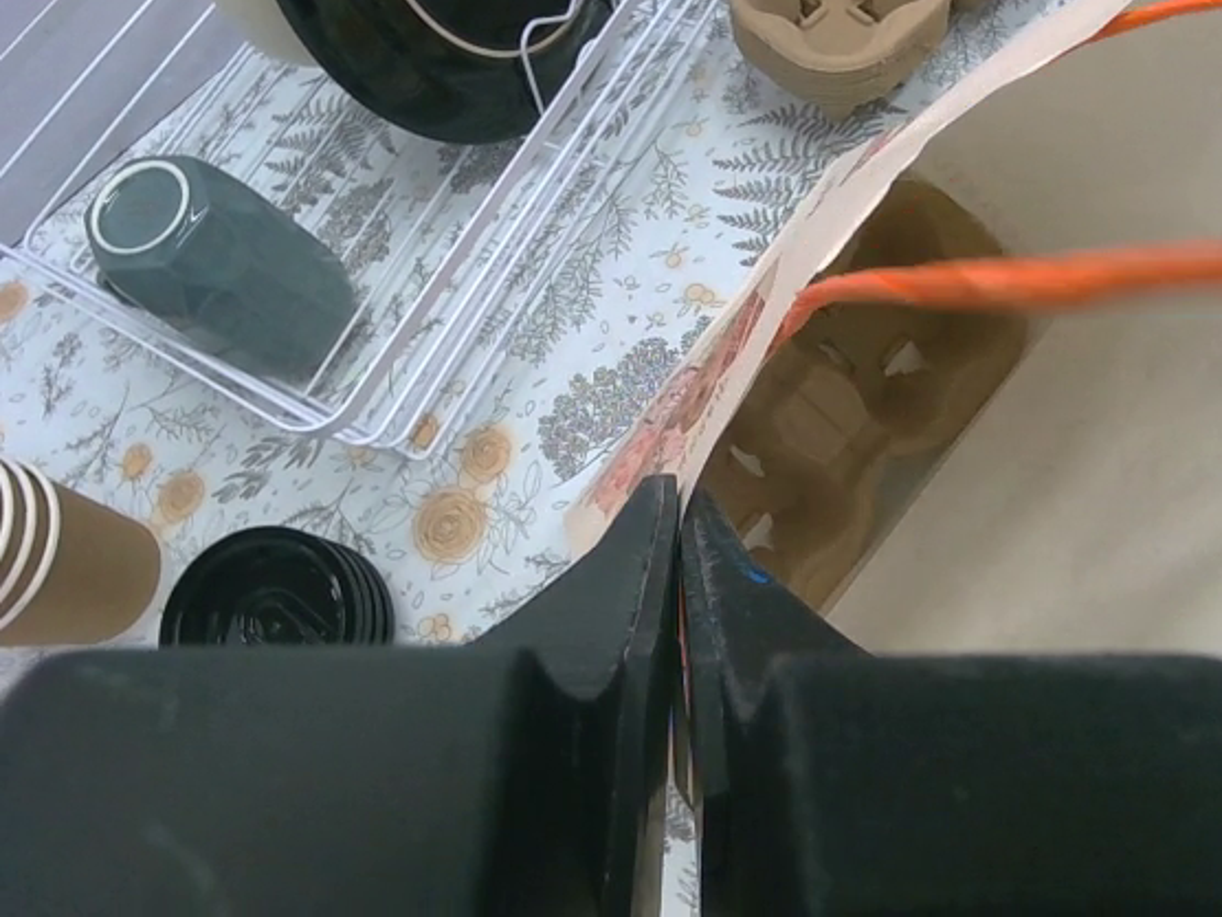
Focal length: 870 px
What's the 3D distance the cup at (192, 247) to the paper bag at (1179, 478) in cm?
Approximately 45.0cm.
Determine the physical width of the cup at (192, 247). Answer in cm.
Approximately 7.3cm.
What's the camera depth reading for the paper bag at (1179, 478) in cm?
Approximately 38.4cm.
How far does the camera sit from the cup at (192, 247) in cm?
Approximately 37.4cm.
